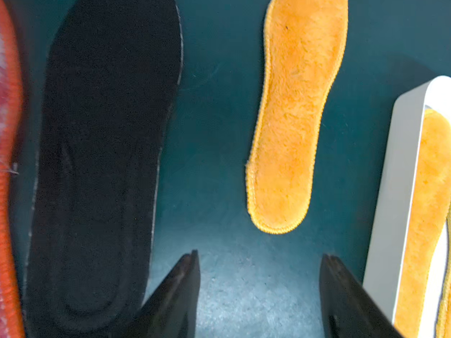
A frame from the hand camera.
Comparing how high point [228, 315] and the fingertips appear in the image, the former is lower.
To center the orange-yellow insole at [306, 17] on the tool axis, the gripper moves 1.5 inches right and 3.1 inches up.
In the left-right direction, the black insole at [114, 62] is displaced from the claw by 3.9 inches left.
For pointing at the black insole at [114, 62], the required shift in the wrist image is up.
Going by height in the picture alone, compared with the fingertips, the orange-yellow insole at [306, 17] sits higher.
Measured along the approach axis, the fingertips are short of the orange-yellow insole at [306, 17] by 6.6 inches.
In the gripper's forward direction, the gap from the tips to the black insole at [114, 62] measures 4.1 inches.
